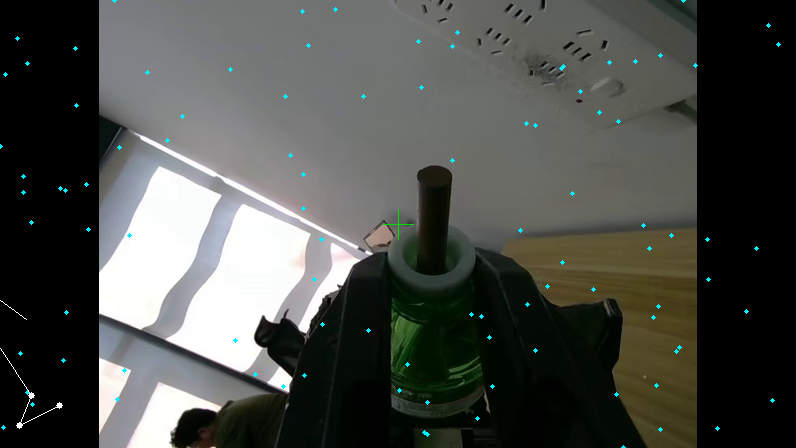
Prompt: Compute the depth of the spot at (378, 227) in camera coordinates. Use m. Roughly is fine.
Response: around 1.06 m

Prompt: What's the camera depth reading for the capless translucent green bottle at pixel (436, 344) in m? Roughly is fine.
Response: around 0.10 m

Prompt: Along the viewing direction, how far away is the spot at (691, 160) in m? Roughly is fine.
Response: around 0.30 m

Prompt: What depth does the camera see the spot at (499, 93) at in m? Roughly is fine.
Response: around 0.33 m

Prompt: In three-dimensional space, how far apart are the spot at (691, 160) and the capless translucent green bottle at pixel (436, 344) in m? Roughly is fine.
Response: around 0.32 m

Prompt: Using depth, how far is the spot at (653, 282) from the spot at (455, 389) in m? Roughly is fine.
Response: around 0.38 m

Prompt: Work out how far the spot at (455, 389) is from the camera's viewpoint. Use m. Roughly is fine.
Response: around 0.10 m

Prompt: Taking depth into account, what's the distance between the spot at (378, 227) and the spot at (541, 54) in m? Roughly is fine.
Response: around 0.85 m

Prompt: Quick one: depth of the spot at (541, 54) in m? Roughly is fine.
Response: around 0.23 m

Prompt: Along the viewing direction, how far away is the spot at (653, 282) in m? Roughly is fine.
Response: around 0.39 m

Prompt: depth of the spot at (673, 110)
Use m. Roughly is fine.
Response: around 0.26 m

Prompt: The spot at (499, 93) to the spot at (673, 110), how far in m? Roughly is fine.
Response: around 0.13 m

